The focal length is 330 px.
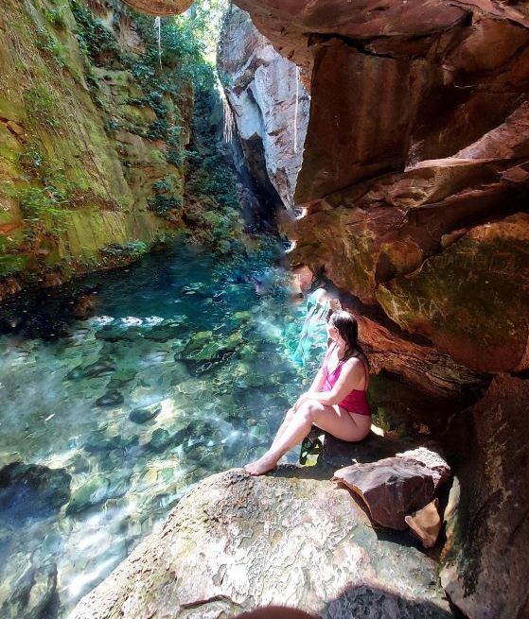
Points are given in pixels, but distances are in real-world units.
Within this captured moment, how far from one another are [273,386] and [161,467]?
2.34 metres

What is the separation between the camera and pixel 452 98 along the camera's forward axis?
2235mm

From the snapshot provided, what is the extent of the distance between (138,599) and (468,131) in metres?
3.51

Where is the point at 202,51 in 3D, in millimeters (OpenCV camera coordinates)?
(-2632, -11070, 14476)

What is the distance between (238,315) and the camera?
8727 mm

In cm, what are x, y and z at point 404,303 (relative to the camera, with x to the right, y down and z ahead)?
(145, -6, 344)

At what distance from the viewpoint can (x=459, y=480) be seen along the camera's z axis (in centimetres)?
238

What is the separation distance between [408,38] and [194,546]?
3777 mm

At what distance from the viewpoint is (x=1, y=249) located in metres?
5.84

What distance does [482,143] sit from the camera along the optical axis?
206 centimetres

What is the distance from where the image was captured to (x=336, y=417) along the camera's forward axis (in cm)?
305

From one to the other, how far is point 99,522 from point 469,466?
10.9 ft

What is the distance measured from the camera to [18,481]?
346 cm

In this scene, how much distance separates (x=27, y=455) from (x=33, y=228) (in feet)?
14.3

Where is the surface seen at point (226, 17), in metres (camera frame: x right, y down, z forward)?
(-1.70, -13.16, 15.21)

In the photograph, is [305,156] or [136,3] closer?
[136,3]

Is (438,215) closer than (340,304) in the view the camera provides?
Yes

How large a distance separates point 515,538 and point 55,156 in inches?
357

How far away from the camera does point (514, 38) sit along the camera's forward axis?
1860 mm

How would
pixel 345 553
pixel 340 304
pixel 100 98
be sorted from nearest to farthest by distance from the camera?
pixel 345 553 → pixel 340 304 → pixel 100 98

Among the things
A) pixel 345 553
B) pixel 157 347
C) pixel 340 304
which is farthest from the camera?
pixel 157 347

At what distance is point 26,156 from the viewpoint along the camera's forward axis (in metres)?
6.40

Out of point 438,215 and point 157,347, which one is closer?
point 438,215
